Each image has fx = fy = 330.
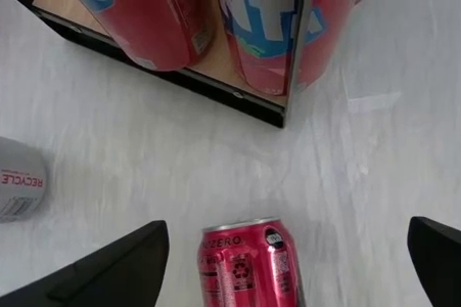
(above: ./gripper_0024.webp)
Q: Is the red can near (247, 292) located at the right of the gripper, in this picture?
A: No
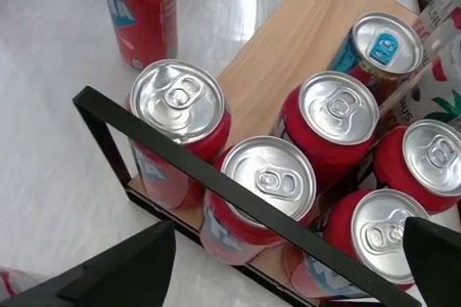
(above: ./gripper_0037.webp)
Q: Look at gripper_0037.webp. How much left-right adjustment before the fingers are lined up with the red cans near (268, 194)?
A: 0.4 centimetres left
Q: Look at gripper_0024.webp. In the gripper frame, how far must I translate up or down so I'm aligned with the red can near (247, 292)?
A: 6.5 centimetres down
